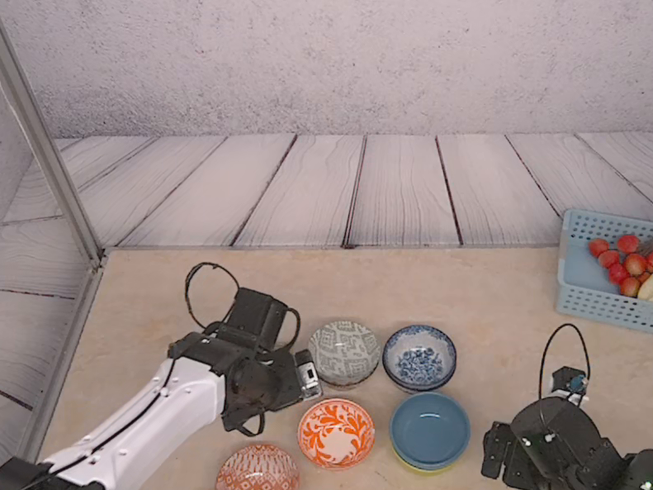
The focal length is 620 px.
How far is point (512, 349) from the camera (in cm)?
108.5
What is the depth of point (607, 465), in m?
0.591
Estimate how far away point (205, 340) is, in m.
0.650
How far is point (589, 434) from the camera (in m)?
0.588
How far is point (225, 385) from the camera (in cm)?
61.4
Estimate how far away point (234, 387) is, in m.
0.636
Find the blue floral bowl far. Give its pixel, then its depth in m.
(418, 358), 1.037 m
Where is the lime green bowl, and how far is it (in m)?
(395, 452), 0.898 m
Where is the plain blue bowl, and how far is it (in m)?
(428, 430), 0.926 m
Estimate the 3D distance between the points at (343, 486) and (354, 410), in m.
0.112
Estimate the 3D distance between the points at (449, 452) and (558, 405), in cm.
33.5
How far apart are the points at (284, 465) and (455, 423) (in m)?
0.257
